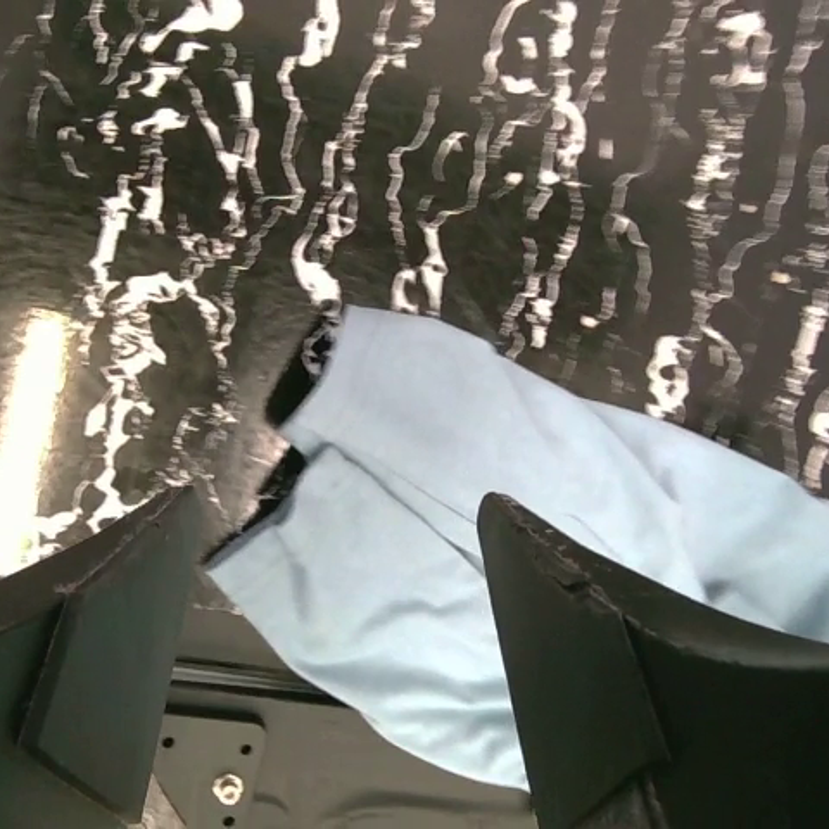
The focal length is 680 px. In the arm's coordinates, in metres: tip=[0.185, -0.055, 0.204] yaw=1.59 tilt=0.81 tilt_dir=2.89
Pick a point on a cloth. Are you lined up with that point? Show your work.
Cloth: pixel (358, 579)
Spot straight below the gripper: (238, 423)
Gap right in the picture ~ 0.060 m
Gap up in the picture ~ -0.082 m
Picture right, in the arm's axes = (cos(yaw), sin(yaw)) = (cos(1.59), sin(1.59)) = (-0.019, 1.000)
Picture up, in the arm's axes = (-sin(yaw), cos(yaw)) = (-1.000, -0.019)
Move = gap right * picture right + gap up * picture up = 0.060 * (-0.019, 1.000) + (-0.082) * (-1.000, -0.019) = (0.081, 0.062) m
New position = tip + move = (0.185, -0.055) + (0.081, 0.062) = (0.266, 0.007) m
Distance to move = sqrt(0.081**2 + 0.062**2) = 0.102 m
Lined up (within 0.02 m)? 0.102 >= 0.02, so no
